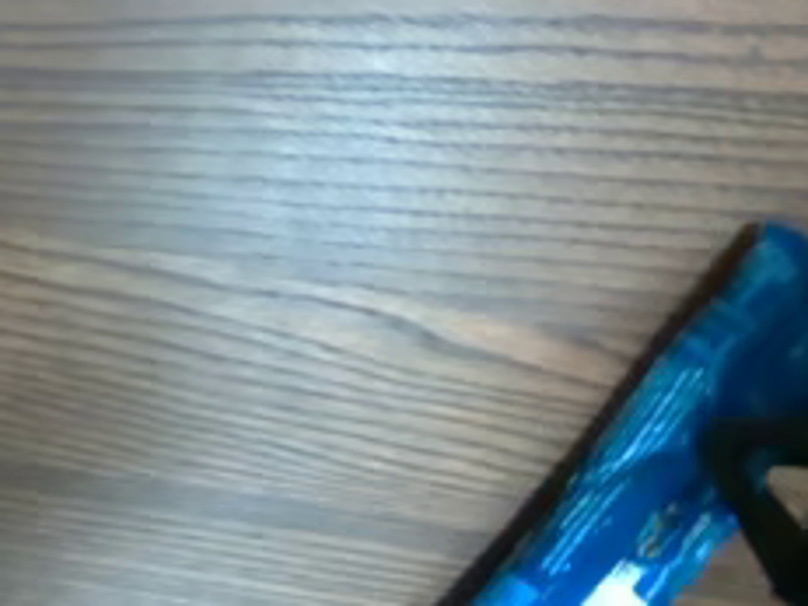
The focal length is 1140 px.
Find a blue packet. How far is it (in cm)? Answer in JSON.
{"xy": [795, 331], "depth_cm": 37.1}
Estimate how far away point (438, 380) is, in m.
0.381
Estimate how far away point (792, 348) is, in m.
0.371
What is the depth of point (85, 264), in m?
0.357
